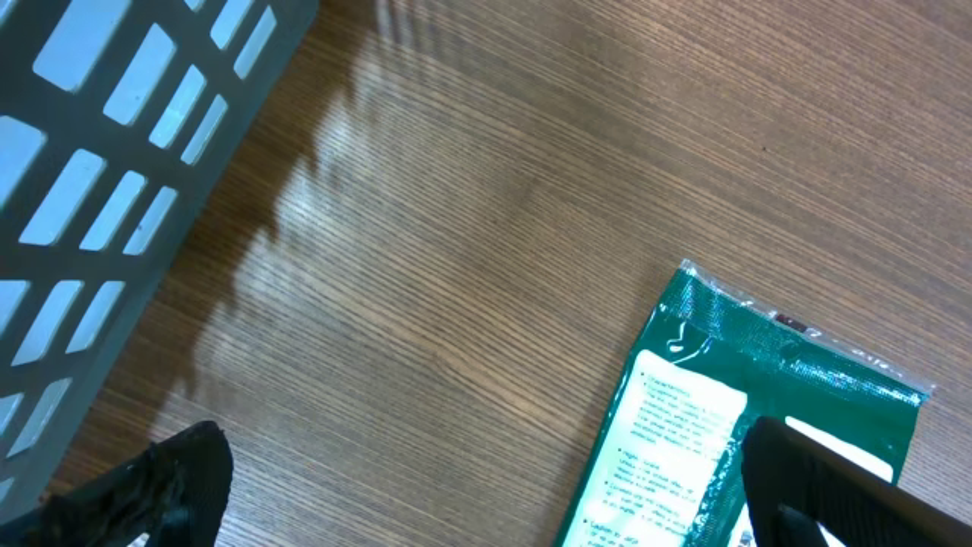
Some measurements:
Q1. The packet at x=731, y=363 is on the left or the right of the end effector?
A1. Right.

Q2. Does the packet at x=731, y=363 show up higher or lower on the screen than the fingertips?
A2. In the image, the packet at x=731, y=363 appears higher than the fingertips.

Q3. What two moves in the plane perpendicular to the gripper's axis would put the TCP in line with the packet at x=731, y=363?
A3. The gripper should go 11.5 cm right and 6.7 cm down.

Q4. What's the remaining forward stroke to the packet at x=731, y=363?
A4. Still 11.8 cm.

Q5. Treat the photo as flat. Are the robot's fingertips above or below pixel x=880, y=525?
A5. In the photo, the robot's fingertips are above pixel x=880, y=525.

